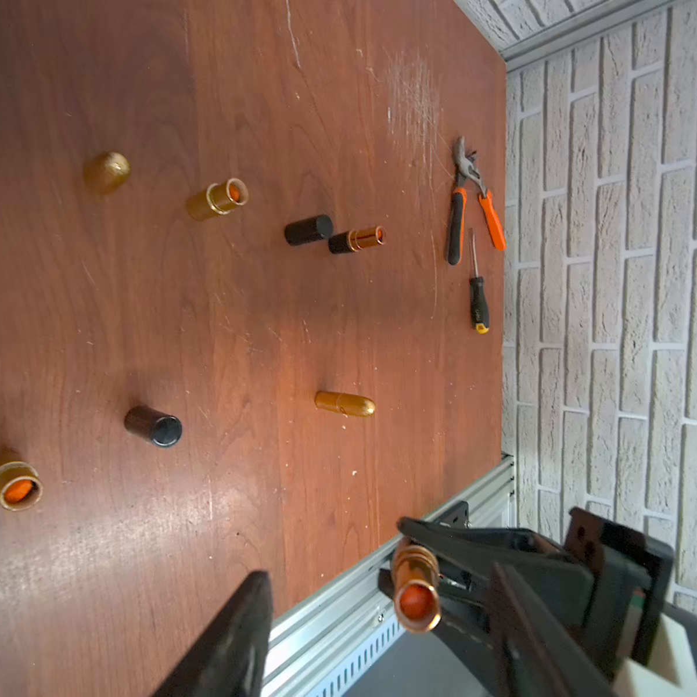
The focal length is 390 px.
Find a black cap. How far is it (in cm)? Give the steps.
Location: (317, 228)
Edge pixels: (285, 236), (333, 224)
Span in pixels = sqrt((333 - 285)^2 + (236 - 224)^2) = 49 px
Physical span ≈ 4.7 cm
Depth = focal length * physical span / span in pixels = 390 * 4.7 / 49 = 37.4 cm
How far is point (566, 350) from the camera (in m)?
0.741
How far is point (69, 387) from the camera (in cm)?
25.0
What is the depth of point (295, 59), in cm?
36.7
